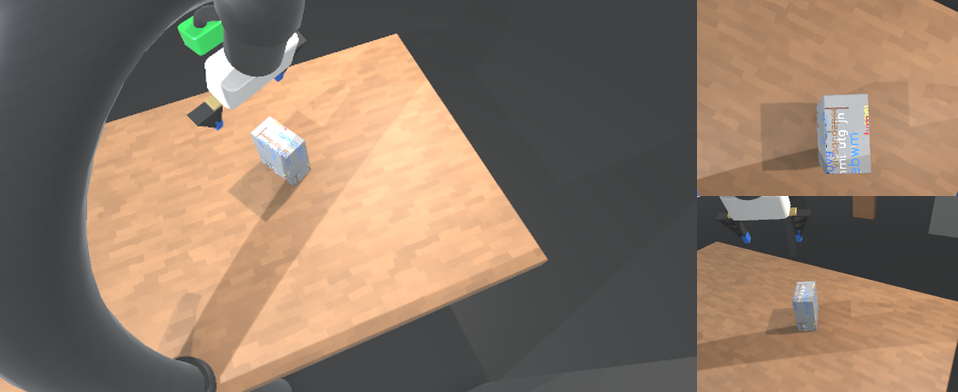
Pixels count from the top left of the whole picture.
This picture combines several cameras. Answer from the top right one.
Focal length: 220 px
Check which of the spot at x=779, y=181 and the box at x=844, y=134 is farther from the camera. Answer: The farther one is the spot at x=779, y=181.
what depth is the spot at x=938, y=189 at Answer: Somewhere near 32.3 centimetres.
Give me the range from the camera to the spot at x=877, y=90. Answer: Roughly 33.6 centimetres.
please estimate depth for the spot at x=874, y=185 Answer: The depth is 31.2 centimetres.
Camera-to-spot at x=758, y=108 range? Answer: About 30.8 centimetres.
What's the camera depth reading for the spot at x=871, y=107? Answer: Approximately 33.0 centimetres.
